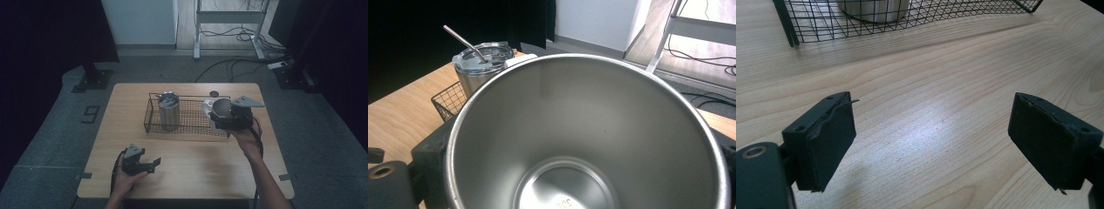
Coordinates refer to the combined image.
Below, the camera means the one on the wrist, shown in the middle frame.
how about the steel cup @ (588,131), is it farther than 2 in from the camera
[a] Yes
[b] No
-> [a] Yes
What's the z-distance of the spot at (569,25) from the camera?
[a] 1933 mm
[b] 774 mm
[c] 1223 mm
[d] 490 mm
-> [a] 1933 mm
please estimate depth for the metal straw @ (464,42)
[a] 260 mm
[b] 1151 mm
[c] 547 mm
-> [a] 260 mm
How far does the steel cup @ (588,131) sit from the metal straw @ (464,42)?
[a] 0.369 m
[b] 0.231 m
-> [b] 0.231 m
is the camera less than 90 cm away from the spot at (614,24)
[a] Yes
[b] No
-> [b] No
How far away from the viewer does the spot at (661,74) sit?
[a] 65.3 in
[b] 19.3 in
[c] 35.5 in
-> [a] 65.3 in
